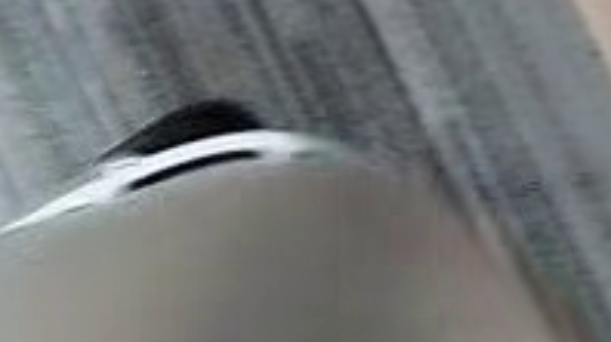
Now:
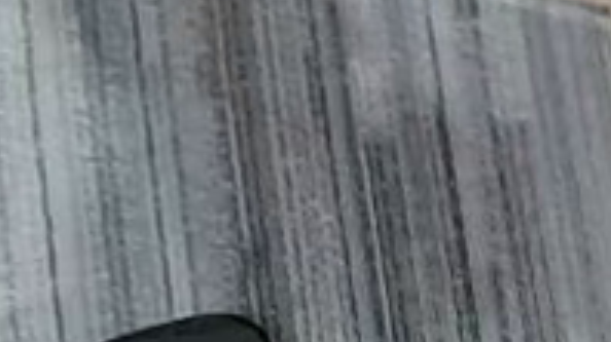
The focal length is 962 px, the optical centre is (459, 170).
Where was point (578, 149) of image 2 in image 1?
out of view
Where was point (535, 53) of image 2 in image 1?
out of view
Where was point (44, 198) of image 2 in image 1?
[8, 184]
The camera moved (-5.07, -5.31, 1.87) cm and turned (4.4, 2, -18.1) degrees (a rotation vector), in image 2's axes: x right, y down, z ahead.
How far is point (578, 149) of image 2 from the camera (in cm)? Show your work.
In image 1: out of view, so can't triangulate
Depth ≈ 68.3 cm
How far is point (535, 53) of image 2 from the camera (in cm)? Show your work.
In image 1: out of view, so can't triangulate
Depth ≈ 68.3 cm
